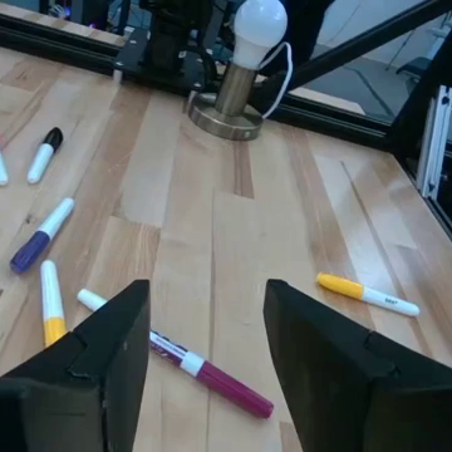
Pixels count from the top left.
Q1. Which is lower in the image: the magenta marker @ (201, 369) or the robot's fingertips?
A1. the magenta marker @ (201, 369)

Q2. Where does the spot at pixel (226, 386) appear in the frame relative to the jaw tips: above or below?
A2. below

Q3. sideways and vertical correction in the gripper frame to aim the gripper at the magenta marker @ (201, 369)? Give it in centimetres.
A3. 0.6 right / 10.3 down

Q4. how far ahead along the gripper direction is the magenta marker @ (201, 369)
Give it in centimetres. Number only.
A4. 9.9

